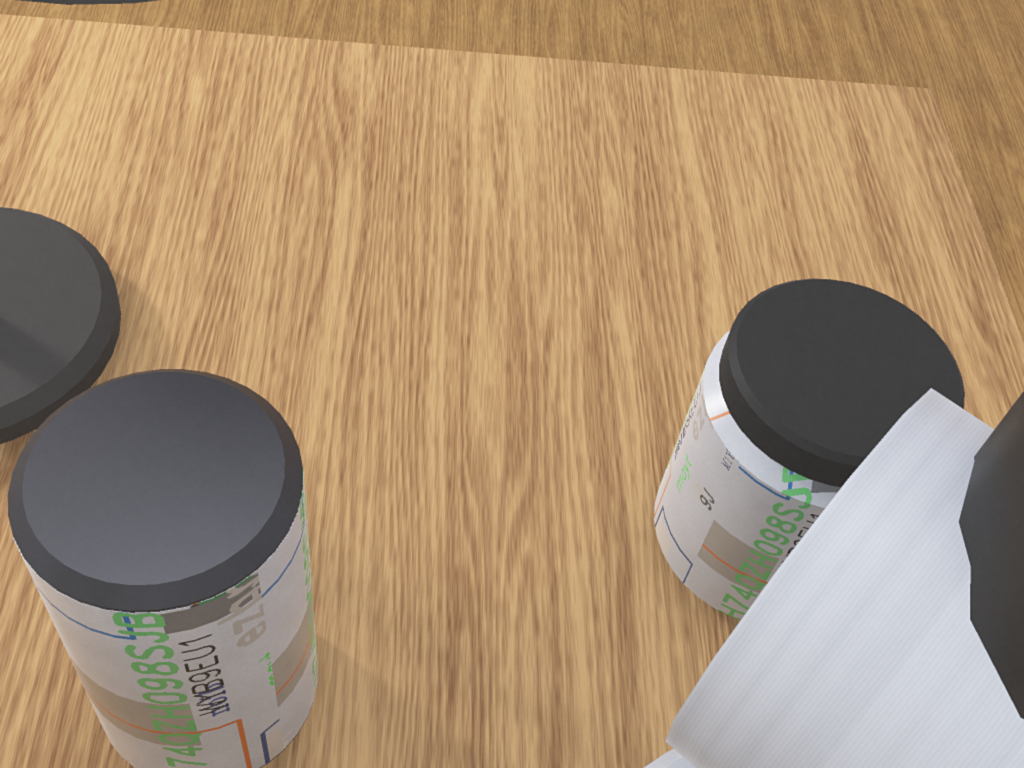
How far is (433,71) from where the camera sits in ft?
1.824

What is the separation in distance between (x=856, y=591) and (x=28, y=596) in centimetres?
29.2

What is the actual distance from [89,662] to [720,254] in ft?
1.044

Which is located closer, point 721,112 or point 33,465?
point 33,465

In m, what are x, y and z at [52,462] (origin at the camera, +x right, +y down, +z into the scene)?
(-0.105, 0.018, 0.263)

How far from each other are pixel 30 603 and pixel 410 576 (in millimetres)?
122

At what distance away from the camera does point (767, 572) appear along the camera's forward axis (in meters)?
0.361

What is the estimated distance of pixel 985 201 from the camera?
175.2 centimetres

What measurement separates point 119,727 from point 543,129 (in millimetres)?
333

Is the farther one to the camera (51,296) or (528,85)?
(528,85)

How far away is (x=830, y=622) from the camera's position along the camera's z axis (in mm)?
169

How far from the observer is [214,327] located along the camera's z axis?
0.447 m

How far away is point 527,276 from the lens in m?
0.481

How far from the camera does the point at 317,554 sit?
39.2cm

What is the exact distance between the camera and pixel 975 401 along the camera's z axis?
1.524 feet

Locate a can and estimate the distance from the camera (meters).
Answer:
(175, 564), 0.251 meters

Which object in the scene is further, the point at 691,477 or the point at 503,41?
the point at 503,41

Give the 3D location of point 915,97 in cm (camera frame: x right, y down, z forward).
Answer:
(20.4, -14.5, 58.3)
